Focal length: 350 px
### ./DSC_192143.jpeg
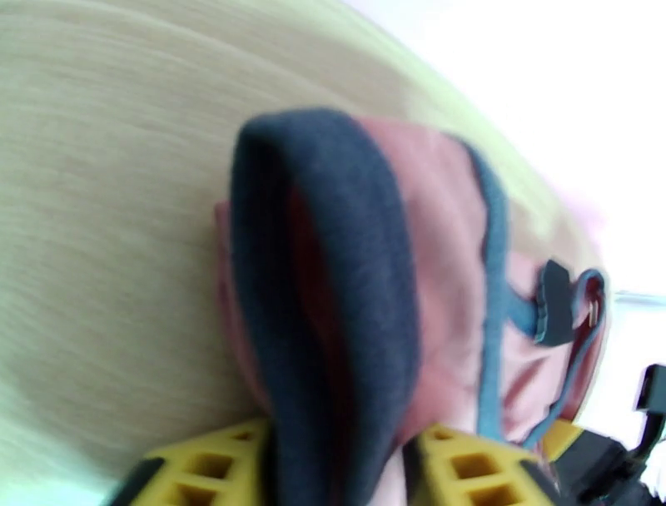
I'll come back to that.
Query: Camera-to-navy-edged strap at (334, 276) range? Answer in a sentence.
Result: The depth at the navy-edged strap at (334, 276) is 53 mm.
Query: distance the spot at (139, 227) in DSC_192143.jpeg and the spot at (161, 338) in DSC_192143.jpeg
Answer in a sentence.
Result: The vector from the spot at (139, 227) in DSC_192143.jpeg to the spot at (161, 338) in DSC_192143.jpeg has a length of 27 mm.
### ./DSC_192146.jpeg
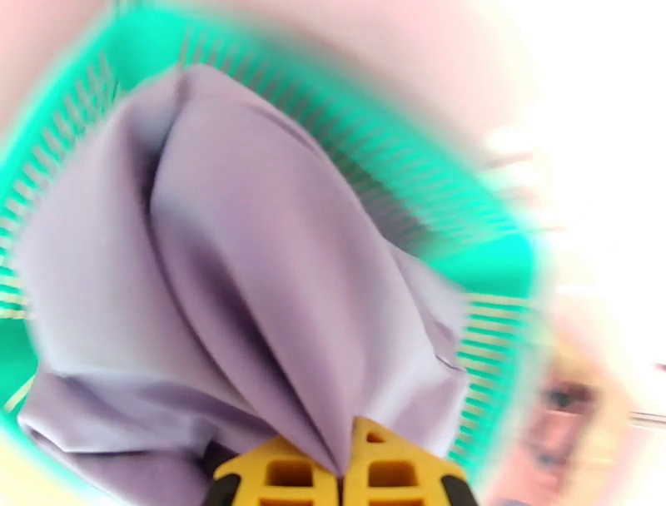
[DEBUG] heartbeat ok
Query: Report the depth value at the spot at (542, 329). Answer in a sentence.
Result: Looking through the camera, the spot at (542, 329) is about 379 mm away.
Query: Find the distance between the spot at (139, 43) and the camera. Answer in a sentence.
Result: The spot at (139, 43) appears at a camera distance of 152 mm.
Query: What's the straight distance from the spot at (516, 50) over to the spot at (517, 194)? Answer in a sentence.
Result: The estimated distance from the spot at (517, 194) to the spot at (516, 50) is 128 mm.
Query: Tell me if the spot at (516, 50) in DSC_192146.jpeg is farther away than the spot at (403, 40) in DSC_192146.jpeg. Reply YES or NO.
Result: NO.
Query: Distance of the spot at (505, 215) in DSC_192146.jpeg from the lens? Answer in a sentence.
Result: In camera coordinates, the spot at (505, 215) in DSC_192146.jpeg has a depth of 220 mm.
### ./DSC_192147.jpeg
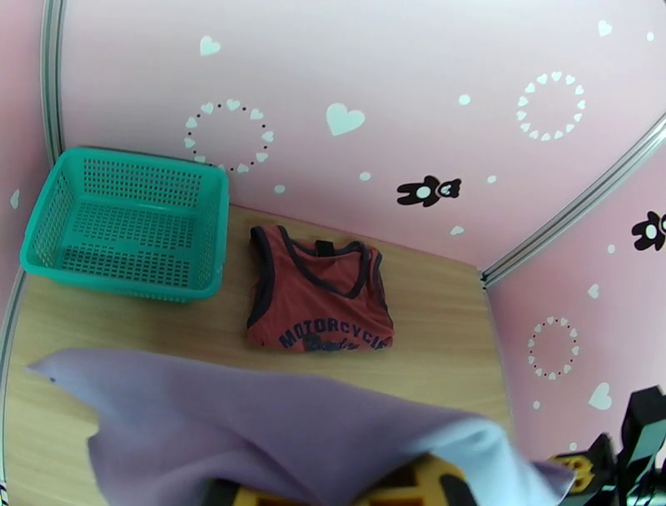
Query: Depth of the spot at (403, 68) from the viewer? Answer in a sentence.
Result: From the lens, the spot at (403, 68) is about 490 mm away.
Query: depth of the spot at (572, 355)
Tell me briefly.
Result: The spot at (572, 355) sits 705 mm from the camera.
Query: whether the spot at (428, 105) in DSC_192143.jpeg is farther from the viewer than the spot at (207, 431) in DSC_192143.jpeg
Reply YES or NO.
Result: YES.
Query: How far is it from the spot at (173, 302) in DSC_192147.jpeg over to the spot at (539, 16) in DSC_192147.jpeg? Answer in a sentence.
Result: A string stretched from the spot at (173, 302) in DSC_192147.jpeg to the spot at (539, 16) in DSC_192147.jpeg would measure 789 mm.
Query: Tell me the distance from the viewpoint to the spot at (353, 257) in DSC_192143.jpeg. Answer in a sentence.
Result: The z-distance from the camera to the spot at (353, 257) in DSC_192143.jpeg is 51 mm.
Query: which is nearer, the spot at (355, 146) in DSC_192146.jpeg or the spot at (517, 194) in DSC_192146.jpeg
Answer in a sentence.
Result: Comparing the spot at (355, 146) in DSC_192146.jpeg and the spot at (517, 194) in DSC_192146.jpeg, the smaller distance from the camera belongs to the spot at (355, 146) in DSC_192146.jpeg.
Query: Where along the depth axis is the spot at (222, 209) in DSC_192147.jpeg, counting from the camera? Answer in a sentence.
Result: The image puts the spot at (222, 209) in DSC_192147.jpeg at a depth of 566 mm.
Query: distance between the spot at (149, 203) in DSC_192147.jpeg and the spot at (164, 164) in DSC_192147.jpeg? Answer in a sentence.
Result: The estimated distance from the spot at (164, 164) in DSC_192147.jpeg to the spot at (149, 203) in DSC_192147.jpeg is 95 mm.
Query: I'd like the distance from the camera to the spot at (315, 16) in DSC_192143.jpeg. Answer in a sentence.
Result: The spot at (315, 16) in DSC_192143.jpeg is at a depth of 93 mm.
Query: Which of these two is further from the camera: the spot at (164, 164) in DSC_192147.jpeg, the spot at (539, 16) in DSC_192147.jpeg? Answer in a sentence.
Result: Comparing the spot at (539, 16) in DSC_192147.jpeg and the spot at (164, 164) in DSC_192147.jpeg, the more distant object is the spot at (164, 164) in DSC_192147.jpeg.
